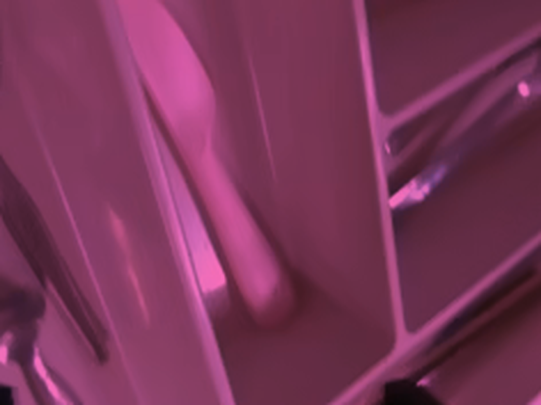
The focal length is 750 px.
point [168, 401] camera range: 26.8 cm
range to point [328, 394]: 29.3 cm
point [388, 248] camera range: 27.8 cm
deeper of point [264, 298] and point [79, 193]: point [264, 298]
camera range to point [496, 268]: 33.9 cm
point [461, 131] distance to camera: 36.1 cm
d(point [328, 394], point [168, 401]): 6.4 cm
